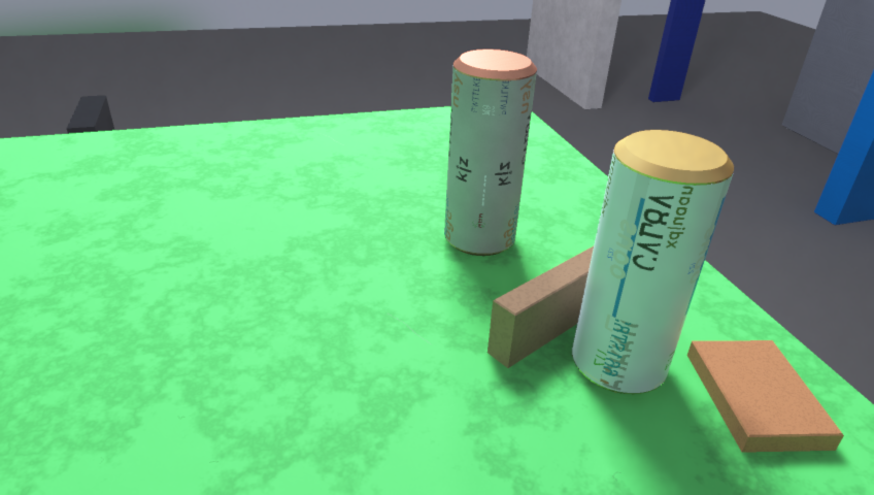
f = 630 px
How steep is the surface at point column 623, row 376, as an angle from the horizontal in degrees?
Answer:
90 deg
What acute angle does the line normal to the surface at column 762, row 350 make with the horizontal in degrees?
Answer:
90 deg
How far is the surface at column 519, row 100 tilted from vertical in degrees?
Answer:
0 deg
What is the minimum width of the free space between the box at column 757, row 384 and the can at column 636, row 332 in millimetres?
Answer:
17 mm
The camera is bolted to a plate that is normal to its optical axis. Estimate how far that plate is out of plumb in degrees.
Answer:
33 deg
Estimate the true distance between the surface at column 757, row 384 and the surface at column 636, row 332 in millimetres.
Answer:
80 mm
